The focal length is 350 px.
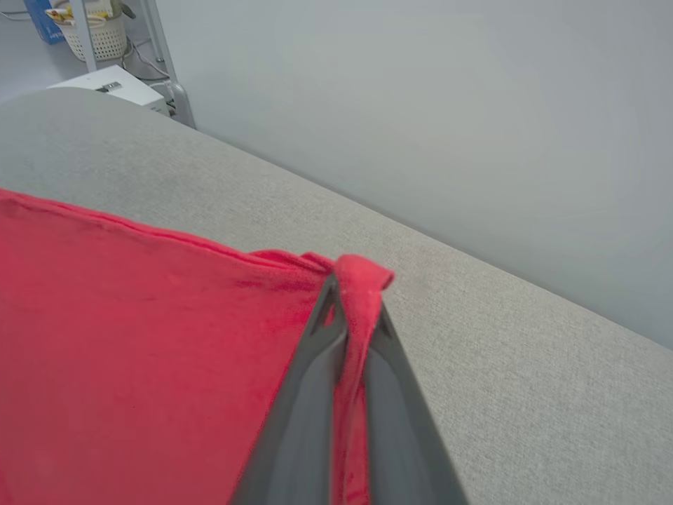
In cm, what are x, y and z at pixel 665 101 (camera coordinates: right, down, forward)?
(33.7, -15.5, 33.6)

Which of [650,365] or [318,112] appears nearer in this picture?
[650,365]

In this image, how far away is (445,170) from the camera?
0.535m

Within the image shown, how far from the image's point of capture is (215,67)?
2.266ft

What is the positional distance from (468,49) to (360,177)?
0.287 meters

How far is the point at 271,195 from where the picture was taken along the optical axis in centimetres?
42.2

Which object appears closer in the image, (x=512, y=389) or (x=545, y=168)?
(x=512, y=389)

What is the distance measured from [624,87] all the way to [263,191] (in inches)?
16.20

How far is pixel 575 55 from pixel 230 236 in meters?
0.413

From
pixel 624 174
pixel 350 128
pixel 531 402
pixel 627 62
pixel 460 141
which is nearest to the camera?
pixel 531 402

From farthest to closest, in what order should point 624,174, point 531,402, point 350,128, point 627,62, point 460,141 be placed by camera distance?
point 350,128
point 460,141
point 624,174
point 627,62
point 531,402

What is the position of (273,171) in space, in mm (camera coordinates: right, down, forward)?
(-87, -110, 466)

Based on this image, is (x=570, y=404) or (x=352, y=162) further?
(x=352, y=162)

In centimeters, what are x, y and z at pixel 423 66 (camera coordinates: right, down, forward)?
(11.4, -24.6, 45.1)

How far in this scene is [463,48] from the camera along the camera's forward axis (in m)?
0.411

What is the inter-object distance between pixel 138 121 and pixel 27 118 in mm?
157

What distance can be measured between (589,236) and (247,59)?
0.633 meters

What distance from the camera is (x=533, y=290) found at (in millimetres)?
382

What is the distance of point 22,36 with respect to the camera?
1549 mm

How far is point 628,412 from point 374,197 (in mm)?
483

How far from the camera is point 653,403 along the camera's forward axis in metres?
0.304

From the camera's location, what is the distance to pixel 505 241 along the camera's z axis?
1.829 feet

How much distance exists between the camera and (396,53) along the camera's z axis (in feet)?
1.508
